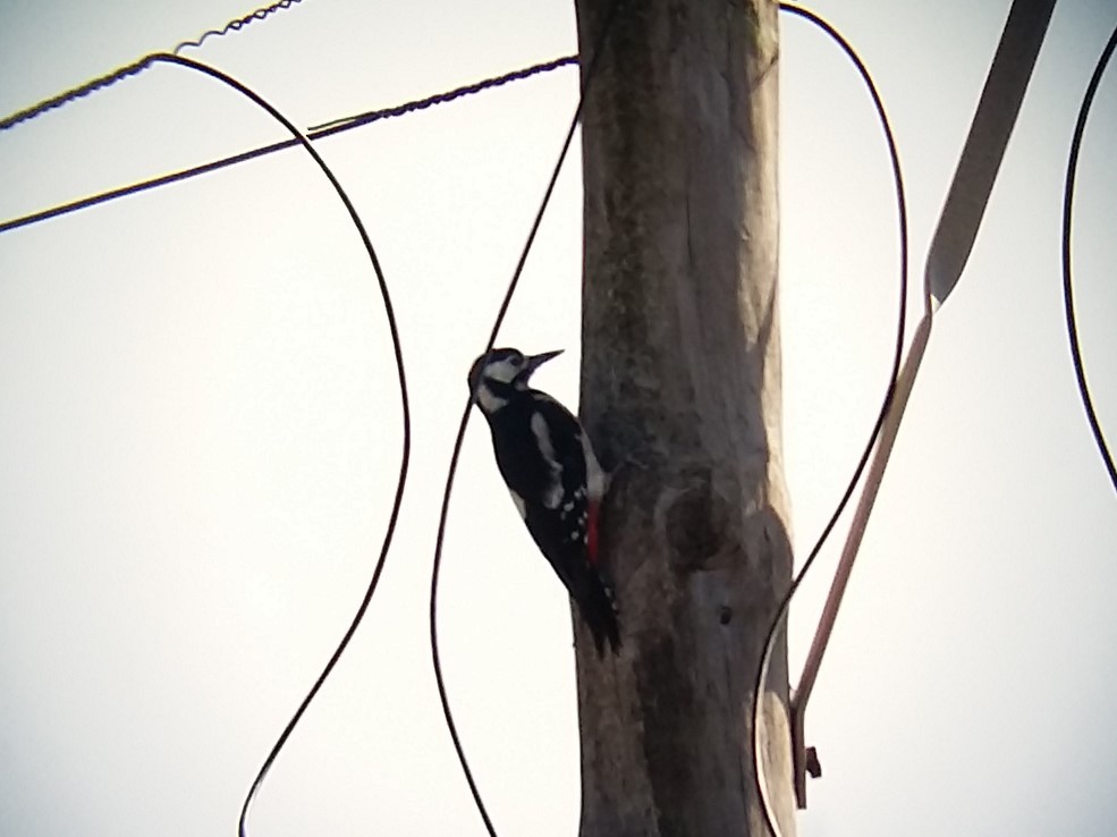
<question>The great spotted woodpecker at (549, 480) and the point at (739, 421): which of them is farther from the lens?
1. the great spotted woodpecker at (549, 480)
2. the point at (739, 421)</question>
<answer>1</answer>
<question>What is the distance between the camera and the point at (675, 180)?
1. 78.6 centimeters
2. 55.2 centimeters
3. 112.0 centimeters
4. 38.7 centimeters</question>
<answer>1</answer>
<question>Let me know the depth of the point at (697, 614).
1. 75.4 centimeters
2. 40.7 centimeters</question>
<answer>1</answer>
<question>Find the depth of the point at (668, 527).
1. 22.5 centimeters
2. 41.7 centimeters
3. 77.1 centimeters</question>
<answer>3</answer>
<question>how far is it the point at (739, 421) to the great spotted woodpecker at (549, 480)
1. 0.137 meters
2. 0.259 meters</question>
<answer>2</answer>
